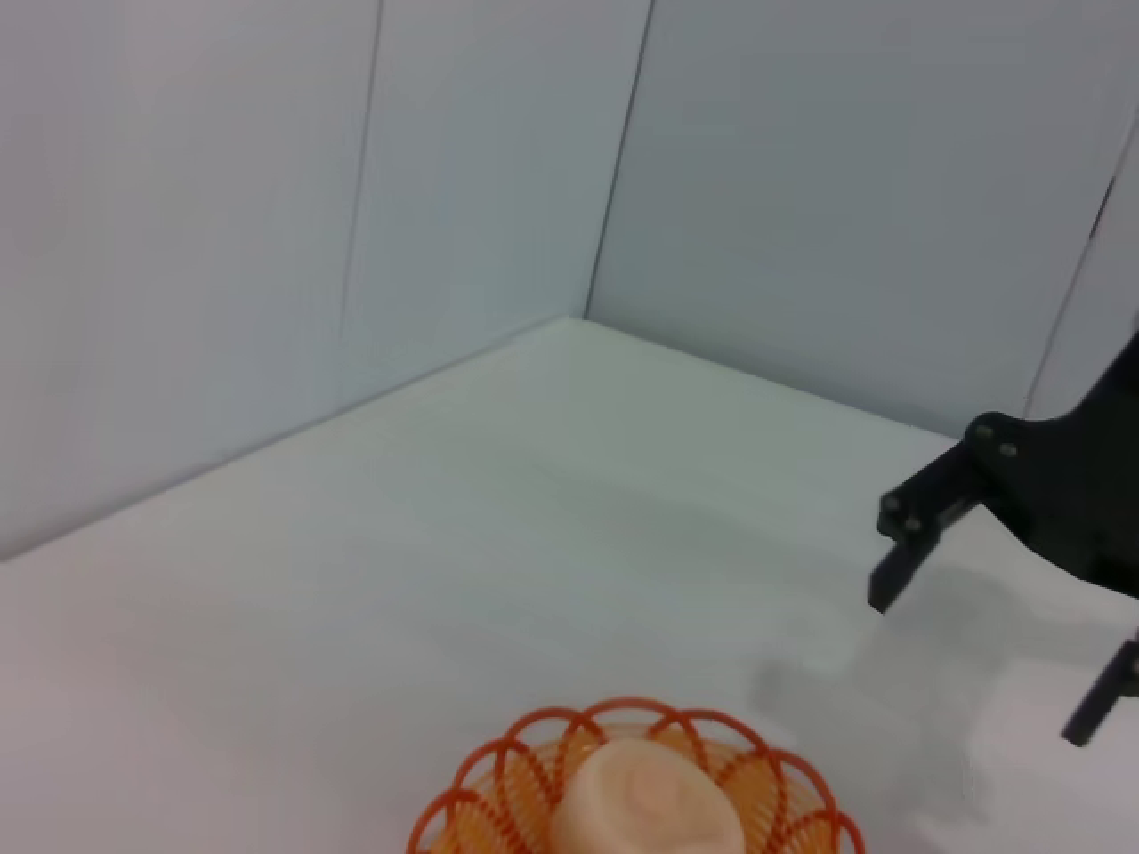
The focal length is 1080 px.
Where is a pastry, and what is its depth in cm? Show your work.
Location: (643, 806)
Edge pixels: (565, 795), (725, 795)
Apparent size = 725 - 565 = 160 px
Actual size ≈ 5.2 cm
Distance = focal length · actual size / apparent size = 1080 · 5.2 / 160 = 35.1 cm
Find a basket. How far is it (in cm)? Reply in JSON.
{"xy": [479, 799], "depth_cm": 35.0}
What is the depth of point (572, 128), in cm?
86.5
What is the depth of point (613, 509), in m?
0.66
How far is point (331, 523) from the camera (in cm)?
57.4
